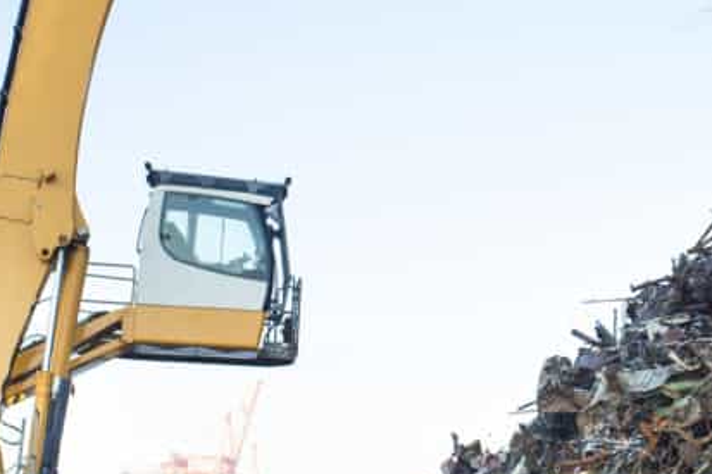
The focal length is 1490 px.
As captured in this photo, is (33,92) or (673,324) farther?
(673,324)

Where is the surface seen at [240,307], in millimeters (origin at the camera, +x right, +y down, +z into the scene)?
(-900, 551, 11857)

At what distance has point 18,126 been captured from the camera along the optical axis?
39.1 feet

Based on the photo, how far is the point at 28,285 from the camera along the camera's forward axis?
11739mm

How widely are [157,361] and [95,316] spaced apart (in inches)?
25.0

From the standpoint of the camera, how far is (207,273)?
1182 cm

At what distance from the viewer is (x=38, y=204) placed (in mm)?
11841

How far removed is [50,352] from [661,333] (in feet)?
21.8

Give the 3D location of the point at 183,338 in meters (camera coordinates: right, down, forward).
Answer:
(-1.34, 0.79, 11.84)

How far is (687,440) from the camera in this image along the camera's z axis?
1275 cm

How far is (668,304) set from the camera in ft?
52.8

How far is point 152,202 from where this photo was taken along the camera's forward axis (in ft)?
38.3

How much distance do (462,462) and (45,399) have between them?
7.75m

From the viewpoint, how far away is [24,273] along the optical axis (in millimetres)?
11753

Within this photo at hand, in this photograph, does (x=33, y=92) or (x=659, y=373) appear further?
(x=659, y=373)

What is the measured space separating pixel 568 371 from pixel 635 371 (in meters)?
1.83

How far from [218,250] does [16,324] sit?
162cm

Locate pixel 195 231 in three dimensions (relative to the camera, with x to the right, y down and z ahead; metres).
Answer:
(-1.24, -0.04, 11.77)

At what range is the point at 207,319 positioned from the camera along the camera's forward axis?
11817 millimetres

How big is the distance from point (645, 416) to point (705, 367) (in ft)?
2.55

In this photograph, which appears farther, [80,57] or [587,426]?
[587,426]
